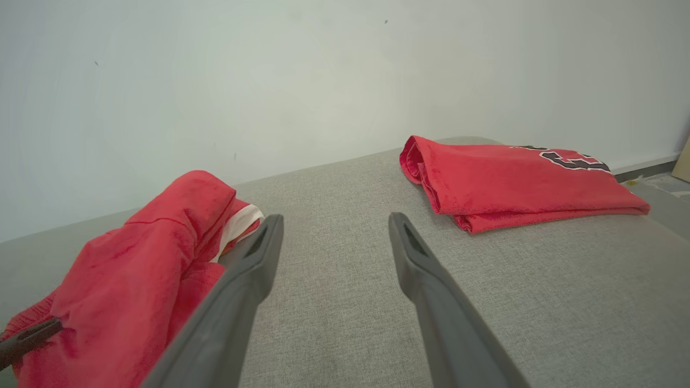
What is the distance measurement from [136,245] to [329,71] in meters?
0.481

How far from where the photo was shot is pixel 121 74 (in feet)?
1.661

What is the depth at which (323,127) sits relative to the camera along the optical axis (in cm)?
60.6

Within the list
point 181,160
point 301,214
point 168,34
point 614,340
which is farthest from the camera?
point 181,160

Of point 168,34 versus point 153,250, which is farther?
point 168,34

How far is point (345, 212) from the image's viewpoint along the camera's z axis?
1.011 feet

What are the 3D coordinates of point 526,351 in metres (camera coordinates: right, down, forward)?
(0.114, 0.099, 0.162)

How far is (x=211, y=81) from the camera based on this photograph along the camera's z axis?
0.534 metres

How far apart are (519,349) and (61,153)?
0.859 m

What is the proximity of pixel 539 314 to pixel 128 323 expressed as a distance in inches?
10.63

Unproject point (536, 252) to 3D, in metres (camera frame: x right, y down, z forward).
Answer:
(0.163, 0.050, 0.222)

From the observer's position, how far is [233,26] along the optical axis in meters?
0.495

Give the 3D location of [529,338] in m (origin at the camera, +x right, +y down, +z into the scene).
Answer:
(0.119, 0.094, 0.167)

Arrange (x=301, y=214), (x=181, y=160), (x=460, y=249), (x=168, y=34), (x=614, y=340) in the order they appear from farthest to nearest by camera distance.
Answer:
1. (x=181, y=160)
2. (x=168, y=34)
3. (x=301, y=214)
4. (x=460, y=249)
5. (x=614, y=340)

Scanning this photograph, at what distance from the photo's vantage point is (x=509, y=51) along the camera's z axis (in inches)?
22.64

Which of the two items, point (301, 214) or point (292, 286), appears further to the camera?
point (301, 214)

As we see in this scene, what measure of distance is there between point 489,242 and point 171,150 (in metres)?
0.640

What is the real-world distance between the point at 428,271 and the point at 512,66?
0.697 meters

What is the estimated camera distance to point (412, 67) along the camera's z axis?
1.867 feet

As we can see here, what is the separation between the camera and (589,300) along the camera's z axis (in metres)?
0.180

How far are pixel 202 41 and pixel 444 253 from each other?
566 millimetres

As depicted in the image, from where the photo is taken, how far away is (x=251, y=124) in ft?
1.918
